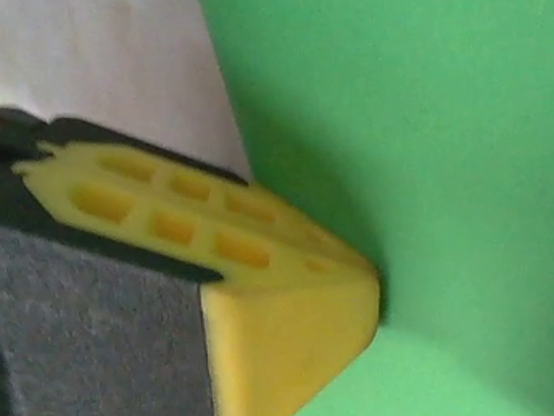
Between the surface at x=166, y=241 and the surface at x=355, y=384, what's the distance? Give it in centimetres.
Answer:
Close to 5.6 centimetres.
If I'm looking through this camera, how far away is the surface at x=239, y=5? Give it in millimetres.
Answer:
Depth: 144 millimetres.
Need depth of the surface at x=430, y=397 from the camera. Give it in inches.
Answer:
The camera is 4.6 inches from the surface at x=430, y=397.
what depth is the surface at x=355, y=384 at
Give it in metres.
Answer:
Roughly 0.133 metres from the viewpoint.
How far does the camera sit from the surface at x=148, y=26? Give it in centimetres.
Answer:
Roughly 17.2 centimetres.
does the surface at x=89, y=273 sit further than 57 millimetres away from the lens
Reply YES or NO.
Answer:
YES
